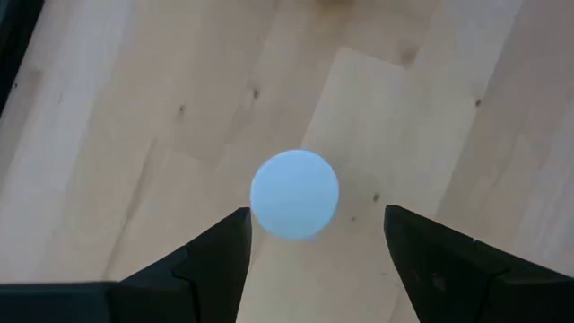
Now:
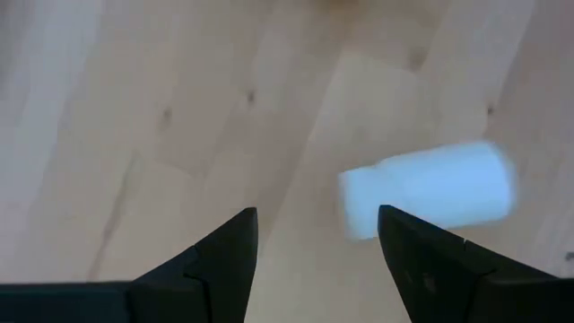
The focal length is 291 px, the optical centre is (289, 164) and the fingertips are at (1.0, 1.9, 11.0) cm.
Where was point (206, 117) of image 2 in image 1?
[216, 111]
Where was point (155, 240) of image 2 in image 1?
[170, 224]
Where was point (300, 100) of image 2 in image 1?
[300, 95]
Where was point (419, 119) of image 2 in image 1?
[409, 111]
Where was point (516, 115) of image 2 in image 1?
[502, 107]
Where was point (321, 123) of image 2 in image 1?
[318, 115]
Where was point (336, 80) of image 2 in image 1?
[333, 75]
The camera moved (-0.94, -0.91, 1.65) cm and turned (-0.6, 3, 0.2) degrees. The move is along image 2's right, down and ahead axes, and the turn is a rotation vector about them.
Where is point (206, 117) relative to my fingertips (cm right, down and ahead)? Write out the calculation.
Same point in image 1: (216, 111)
Lens distortion: small, but the parallax is too slight for a reliable depth
Estimated depth ~ 17.1 cm
Right of the camera = (x - centre x) * depth / focal length = (206 - 289) * 17.1 / 291 = -4.9 cm
Down from the camera = (y - centre y) * depth / focal length = (117 - 164) * 17.1 / 291 = -2.8 cm
Offset = (right, down, depth) - fingertips = (-4.9, -2.8, 17.1) - (1.0, 1.9, 11.0) = (-5.9, -4.7, 6.1) cm
Would closing now pinch that exact spot? no
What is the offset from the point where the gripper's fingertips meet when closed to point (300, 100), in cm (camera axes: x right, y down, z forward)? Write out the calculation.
Same point in image 1: (300, 95)
Lens distortion: small
Corrected for the turn = (300, 95) rotated by (0.6, -3, -0.2) degrees = (285, 92)
Disparity in x = 285 - 300 = -15 px
Pixels from centre = 285 - 289 = -4 px
Depth = (focal length * move right - pixels from centre * move ahead) / disparity = (291 * (-0.94) - (-4) * 1.65) / (-15) = (-273.54 - (-6.6)) / (-15) = -266.94 / (-15) = 17.8 cm
Right of the camera = (x - centre x) * depth / focal length = (300 - 289) * 17.8 / 291 = 0.7 cm
Down from the camera = (y - centre y) * depth / focal length = (100 - 164) * 17.8 / 291 = -3.9 cm
Offset = (right, down, depth) - fingertips = (0.7, -3.9, 17.8) - (1.0, 1.9, 11.0) = (-0.3, -5.8, 6.8) cm
Would closing now pinch that exact spot? no
